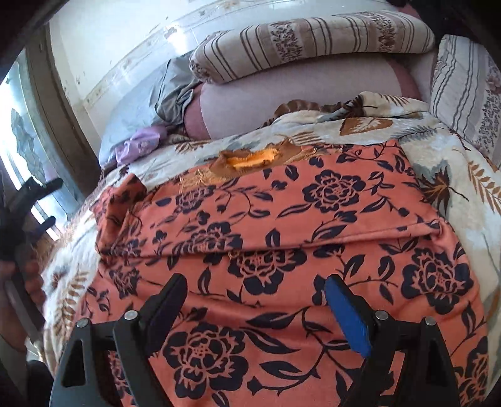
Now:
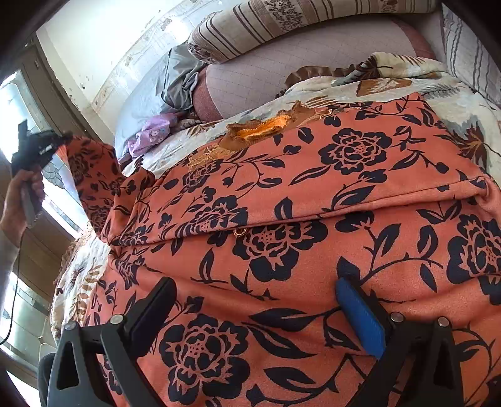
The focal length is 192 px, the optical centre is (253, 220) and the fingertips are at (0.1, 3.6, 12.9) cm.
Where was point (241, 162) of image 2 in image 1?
[233, 191]
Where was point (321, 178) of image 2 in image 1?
[303, 214]
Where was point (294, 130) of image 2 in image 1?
[282, 166]
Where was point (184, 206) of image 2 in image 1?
[179, 226]
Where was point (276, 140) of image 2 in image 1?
[265, 174]
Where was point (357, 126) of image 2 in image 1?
[337, 168]
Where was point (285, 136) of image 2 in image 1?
[273, 171]
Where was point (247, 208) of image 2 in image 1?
[241, 235]
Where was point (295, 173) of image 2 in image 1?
[281, 208]
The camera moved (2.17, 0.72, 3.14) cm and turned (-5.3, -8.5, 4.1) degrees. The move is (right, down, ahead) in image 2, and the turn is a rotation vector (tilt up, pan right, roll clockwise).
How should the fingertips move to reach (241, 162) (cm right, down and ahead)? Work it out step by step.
Match in image 1: (233, 191)
Lens distortion: small
Corrected for the turn = (233, 191) rotated by (5.3, 8.5, -4.1) degrees = (259, 173)
Shift in x = 259 − 241 = 18 px
Pixels from centre = 259 − 253 = 6 px
Depth = (focal length × move right − pixels from centre × move ahead) ÷ shift = (192 × 2.17 − 6 × 3.14) ÷ 18 = (416.64 − 18.84) ÷ 18 = 397.8 ÷ 18 = 22.1 cm
Right of the camera ≈ -1.4 cm
Down from the camera ≈ -6.9 cm
Offset = (right, down, depth) − fingertips = (-1.4, -6.9, 22.1) − (0.1, 3.6, 12.9) = (-1.5, -10.5, 9.2) cm
Would the fingertips close on that exact spot? no
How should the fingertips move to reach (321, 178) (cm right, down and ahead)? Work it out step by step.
Match in image 1: (303, 214)
Lens distortion: too large to triangulate
Estimated depth ≈ 14.8 cm
Right of the camera ≈ 5.5 cm
Down from the camera ≈ -3.4 cm
Offset = (right, down, depth) − fingertips = (5.5, -3.4, 14.8) − (0.1, 3.6, 12.9) = (5.4, -7.0, 1.9) cm
Would the fingertips close on that exact spot? no
